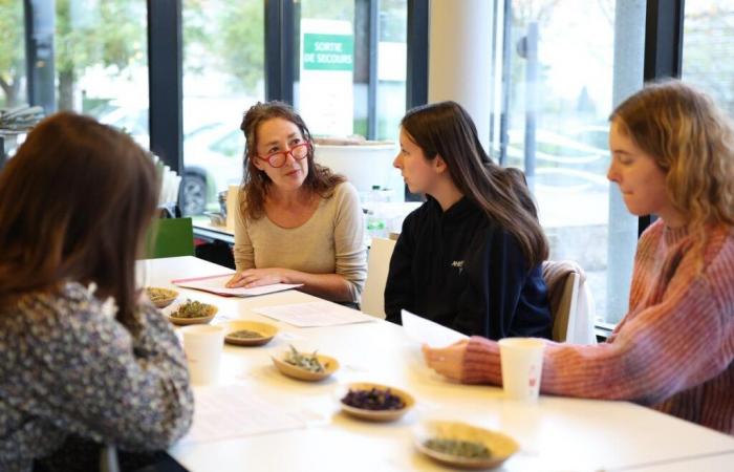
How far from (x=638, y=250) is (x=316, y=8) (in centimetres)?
386

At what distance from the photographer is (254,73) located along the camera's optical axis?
225 inches

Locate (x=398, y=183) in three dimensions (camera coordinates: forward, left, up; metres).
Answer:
(4.75, -0.16, 0.27)

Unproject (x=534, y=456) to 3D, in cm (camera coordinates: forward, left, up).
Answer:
(145, -26, -35)

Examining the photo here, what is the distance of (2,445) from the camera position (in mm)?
1361

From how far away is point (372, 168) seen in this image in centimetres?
418

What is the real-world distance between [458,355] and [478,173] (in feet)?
2.84

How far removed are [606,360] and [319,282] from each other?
1461 mm

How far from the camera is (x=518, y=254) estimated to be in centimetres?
241

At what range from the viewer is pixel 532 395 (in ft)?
5.61

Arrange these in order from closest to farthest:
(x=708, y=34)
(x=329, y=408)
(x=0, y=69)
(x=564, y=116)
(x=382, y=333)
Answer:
(x=329, y=408)
(x=382, y=333)
(x=708, y=34)
(x=564, y=116)
(x=0, y=69)

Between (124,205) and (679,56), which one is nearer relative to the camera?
(124,205)

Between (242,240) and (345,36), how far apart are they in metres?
2.35

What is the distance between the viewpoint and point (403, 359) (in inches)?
79.7

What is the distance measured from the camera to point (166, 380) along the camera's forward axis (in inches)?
56.4

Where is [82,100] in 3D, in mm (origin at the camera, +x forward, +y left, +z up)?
(5402, 1658, 791)

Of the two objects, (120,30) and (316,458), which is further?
(120,30)

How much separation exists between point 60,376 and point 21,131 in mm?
4375

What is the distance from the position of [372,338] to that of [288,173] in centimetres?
103

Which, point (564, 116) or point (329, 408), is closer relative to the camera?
point (329, 408)

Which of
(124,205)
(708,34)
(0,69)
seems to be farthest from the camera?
(0,69)

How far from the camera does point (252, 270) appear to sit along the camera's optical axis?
3002 mm

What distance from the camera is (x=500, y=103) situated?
460cm
